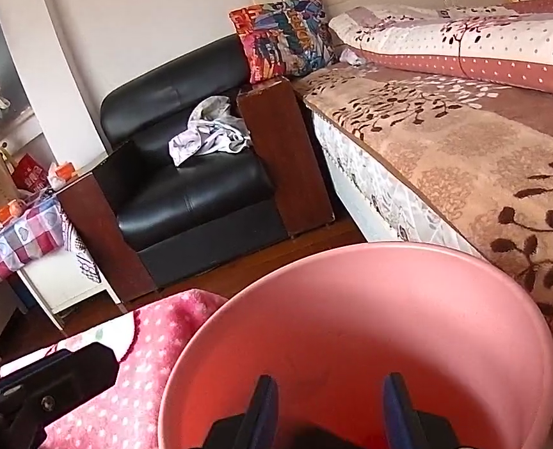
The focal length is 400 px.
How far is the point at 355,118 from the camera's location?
73.0 cm

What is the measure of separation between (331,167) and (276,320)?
3.258ft

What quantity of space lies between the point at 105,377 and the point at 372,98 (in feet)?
2.613

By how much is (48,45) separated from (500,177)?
2025 millimetres

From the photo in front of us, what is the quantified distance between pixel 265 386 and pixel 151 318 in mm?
267

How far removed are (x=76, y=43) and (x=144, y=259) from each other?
123.7 centimetres

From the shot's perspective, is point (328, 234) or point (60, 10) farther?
point (60, 10)

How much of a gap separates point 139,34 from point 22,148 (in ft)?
2.895

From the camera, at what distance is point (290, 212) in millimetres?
1359

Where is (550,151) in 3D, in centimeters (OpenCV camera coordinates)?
(27.6, -8.8, 33.3)

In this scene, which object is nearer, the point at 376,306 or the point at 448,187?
the point at 376,306

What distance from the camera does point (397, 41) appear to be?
37.72 inches

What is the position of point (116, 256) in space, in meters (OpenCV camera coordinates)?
(-0.594, 0.100, 1.372)

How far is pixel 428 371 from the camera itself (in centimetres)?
28.7

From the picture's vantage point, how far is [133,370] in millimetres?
303

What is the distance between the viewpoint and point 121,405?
0.273 metres

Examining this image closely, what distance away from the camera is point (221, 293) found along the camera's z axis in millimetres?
1296

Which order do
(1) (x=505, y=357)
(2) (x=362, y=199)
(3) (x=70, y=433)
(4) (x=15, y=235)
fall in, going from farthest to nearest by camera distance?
(4) (x=15, y=235) → (2) (x=362, y=199) → (3) (x=70, y=433) → (1) (x=505, y=357)

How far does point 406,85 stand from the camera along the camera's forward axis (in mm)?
785

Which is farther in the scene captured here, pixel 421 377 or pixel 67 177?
pixel 67 177

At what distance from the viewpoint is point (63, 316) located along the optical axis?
5.283 ft

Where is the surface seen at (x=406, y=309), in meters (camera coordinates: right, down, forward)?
(0.095, 0.061, 0.273)

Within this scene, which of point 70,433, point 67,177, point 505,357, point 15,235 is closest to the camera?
point 505,357
